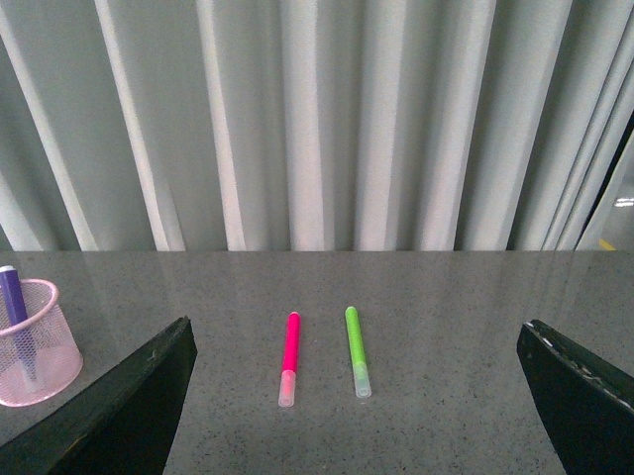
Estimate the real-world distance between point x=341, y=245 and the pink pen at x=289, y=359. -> About 297 mm.
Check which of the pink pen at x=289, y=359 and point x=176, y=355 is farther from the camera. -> The pink pen at x=289, y=359 sits farther back.
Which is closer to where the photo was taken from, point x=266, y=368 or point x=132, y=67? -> Point x=266, y=368 is in front.
